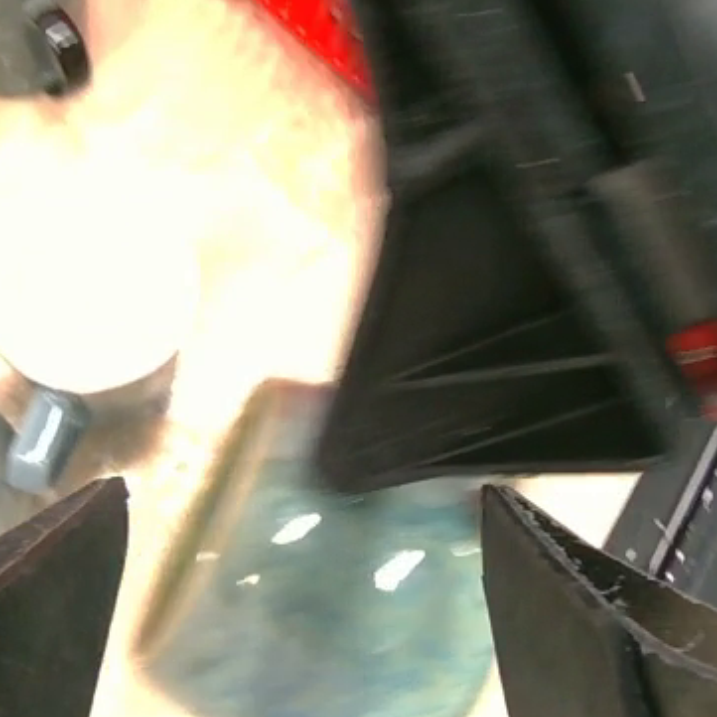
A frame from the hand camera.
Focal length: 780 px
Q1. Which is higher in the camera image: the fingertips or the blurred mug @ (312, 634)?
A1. the fingertips

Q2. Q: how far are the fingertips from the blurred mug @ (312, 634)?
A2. 1.8 in

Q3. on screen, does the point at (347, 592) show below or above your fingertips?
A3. below

